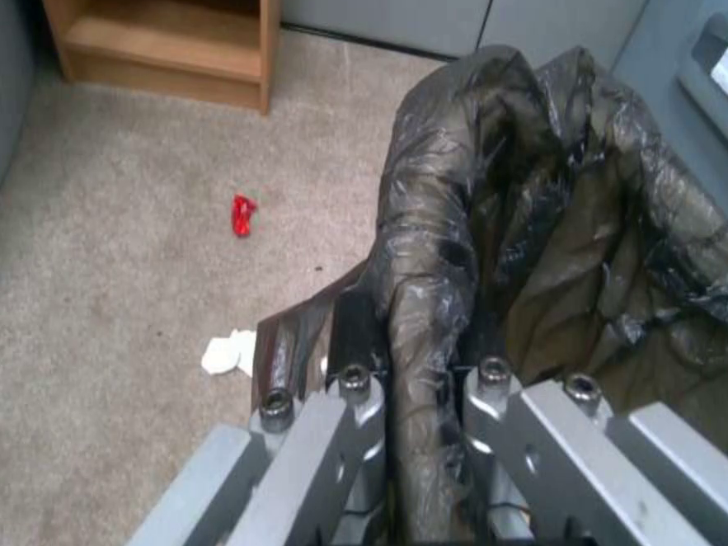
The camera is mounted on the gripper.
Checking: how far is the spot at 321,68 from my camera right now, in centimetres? 106.8 centimetres
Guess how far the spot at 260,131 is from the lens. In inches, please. 35.1 inches
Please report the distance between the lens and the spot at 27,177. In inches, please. 27.4 inches
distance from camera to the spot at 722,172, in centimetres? 83.1 centimetres
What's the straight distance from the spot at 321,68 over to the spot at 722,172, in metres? 0.924 metres
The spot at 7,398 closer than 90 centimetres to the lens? yes
